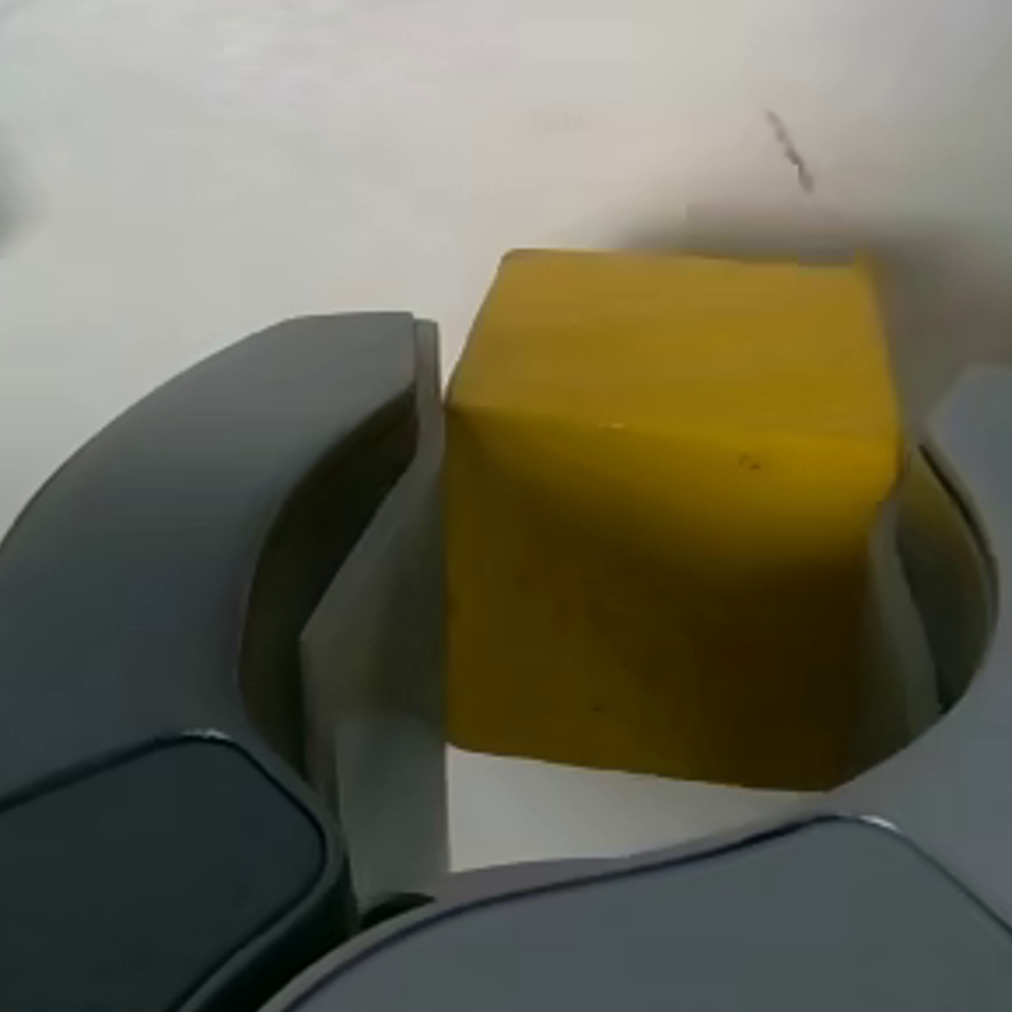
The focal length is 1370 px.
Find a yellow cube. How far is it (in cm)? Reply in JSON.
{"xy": [670, 502], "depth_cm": 11.0}
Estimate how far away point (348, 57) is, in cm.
17.1
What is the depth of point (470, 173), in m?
0.175
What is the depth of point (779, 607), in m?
0.112
